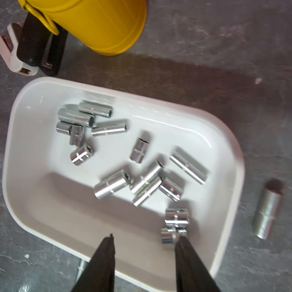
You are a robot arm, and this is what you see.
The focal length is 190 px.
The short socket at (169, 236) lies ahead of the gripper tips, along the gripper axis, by 0.09 metres.
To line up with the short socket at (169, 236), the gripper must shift right.
